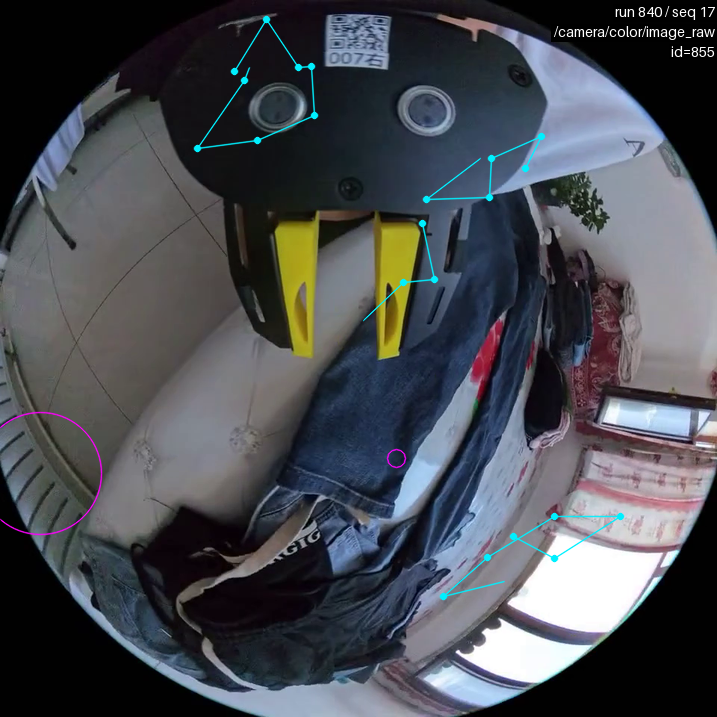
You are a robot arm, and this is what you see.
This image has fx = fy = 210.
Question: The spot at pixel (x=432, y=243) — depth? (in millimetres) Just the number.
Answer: 63

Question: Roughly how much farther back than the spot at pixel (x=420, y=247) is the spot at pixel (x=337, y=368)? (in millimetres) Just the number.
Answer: 172

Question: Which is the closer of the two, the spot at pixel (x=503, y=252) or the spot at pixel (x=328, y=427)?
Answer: spot at pixel (x=328, y=427)

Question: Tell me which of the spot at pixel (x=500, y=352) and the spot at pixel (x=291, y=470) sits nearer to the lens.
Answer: spot at pixel (x=291, y=470)

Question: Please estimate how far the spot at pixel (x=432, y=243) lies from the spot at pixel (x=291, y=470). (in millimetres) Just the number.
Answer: 228

